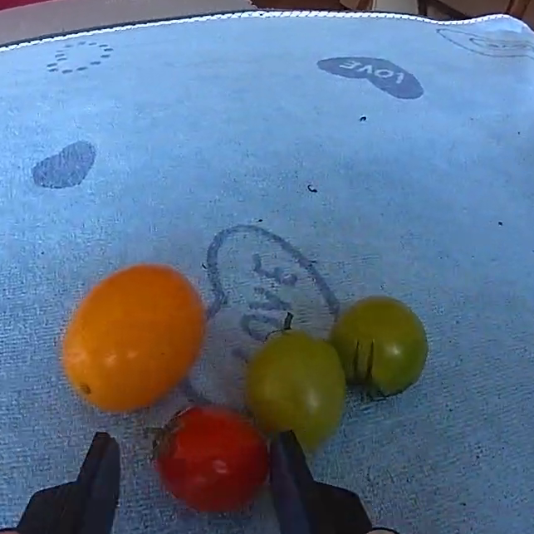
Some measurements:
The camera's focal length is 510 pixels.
Between the orange fruit located at 132,339 and the red tomato located at 210,455, which one has the shorter length in reality? -> the red tomato
If the orange fruit located at 132,339 were slid to the red tomato located at 210,455, which way would it move in the image, down or up? -> down
Centring the orange fruit located at 132,339 horizontally in the frame: does it need to travel right or left? -> right
